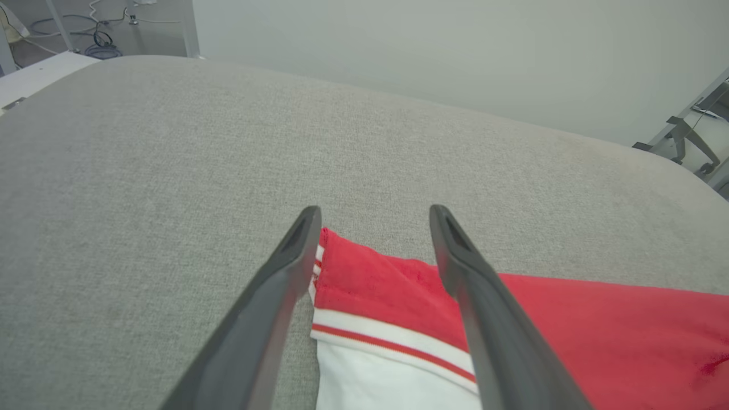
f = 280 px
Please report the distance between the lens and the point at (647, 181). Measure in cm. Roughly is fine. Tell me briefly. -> The point at (647, 181) lies at roughly 41 cm from the camera.
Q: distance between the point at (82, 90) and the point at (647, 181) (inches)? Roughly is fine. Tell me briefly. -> Going straight from the point at (82, 90) to the point at (647, 181) covers 29 in.
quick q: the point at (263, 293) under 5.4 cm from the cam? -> no
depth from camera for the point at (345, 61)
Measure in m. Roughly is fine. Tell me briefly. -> The point at (345, 61) sits 0.61 m from the camera.
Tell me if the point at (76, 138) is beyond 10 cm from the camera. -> yes
